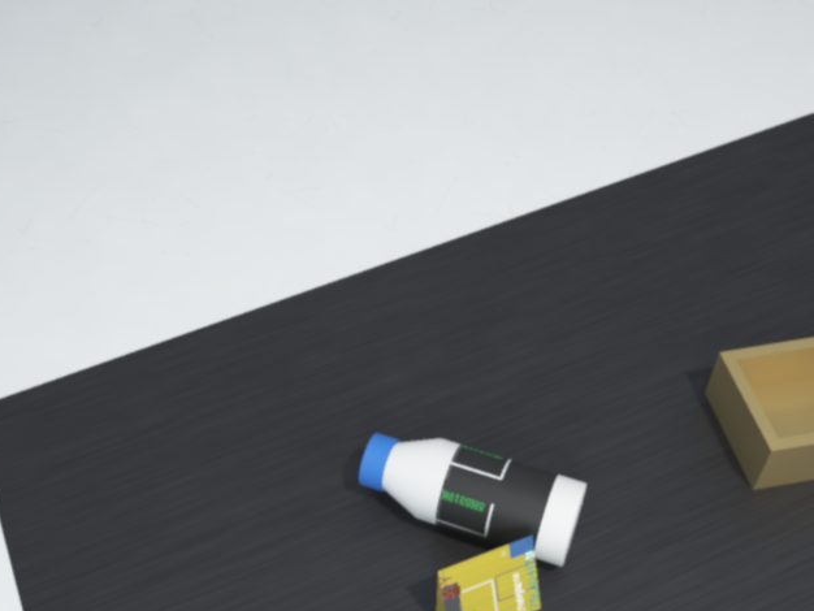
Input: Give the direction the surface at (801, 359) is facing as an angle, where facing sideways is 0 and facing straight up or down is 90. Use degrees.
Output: 0°
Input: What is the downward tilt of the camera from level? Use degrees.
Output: 48°
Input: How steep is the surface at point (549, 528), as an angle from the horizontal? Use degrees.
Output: 46°
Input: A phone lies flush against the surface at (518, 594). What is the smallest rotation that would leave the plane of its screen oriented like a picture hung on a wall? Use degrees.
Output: 21°
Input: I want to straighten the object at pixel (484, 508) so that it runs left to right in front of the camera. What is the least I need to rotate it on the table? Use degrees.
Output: 21°
